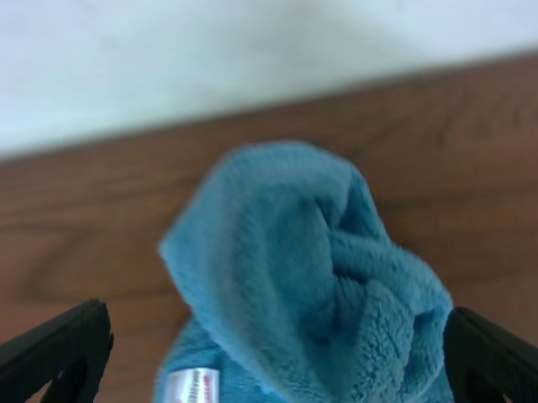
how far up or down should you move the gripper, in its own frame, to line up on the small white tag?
down: 9.4 centimetres
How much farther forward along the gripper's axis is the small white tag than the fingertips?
~5.9 centimetres
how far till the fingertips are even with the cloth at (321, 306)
~6.1 centimetres
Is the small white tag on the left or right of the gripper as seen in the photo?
left
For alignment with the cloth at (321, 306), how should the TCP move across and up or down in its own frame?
right: 2.1 centimetres; down: 4.3 centimetres
